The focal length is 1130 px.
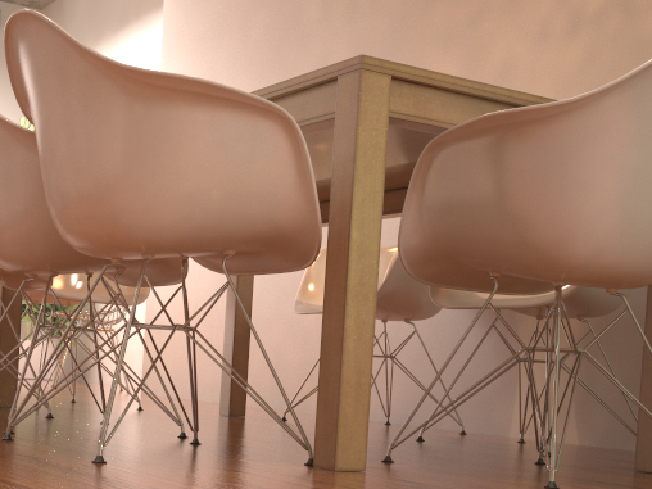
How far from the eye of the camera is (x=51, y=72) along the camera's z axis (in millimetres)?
2225

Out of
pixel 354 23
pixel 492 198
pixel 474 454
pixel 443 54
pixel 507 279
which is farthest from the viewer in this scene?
pixel 354 23

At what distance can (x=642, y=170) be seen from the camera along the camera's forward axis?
231cm

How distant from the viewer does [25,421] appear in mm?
3140

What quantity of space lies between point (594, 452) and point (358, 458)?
1520 mm

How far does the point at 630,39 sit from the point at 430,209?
1.81 meters

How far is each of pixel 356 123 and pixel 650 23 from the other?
2.02 metres

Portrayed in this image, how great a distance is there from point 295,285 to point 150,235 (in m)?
3.27

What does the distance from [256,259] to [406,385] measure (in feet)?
7.65

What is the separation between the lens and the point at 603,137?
7.48 ft

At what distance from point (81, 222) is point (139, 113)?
0.26 meters

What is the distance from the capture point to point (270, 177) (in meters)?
2.27

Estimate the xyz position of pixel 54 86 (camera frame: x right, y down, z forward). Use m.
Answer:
(-0.53, -0.31, 2.23)

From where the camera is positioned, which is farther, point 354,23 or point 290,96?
point 354,23

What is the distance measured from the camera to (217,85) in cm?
212

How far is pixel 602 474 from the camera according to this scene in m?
2.62

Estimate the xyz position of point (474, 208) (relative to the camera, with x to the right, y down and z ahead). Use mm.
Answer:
(302, -70, 2421)

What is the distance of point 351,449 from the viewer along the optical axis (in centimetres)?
222

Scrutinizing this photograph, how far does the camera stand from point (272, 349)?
219 inches

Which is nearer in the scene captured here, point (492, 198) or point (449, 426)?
point (492, 198)

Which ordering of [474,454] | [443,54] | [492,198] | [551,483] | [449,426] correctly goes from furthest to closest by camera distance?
[443,54] → [449,426] → [474,454] → [492,198] → [551,483]

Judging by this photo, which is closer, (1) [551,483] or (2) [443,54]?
(1) [551,483]

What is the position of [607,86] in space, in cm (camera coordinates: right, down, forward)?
(52, -28, 223)
